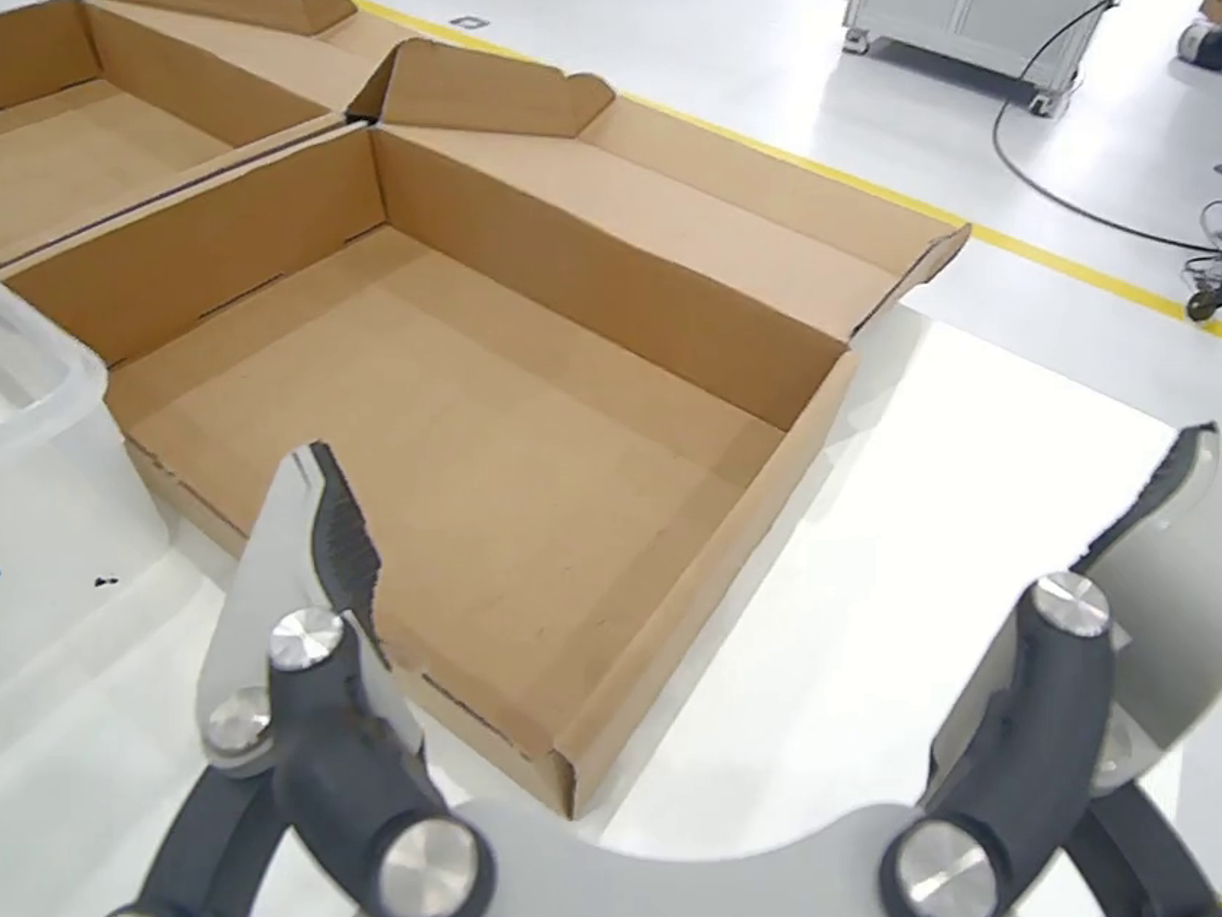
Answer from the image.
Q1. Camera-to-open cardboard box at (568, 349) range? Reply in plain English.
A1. Looks like 39.5 centimetres.

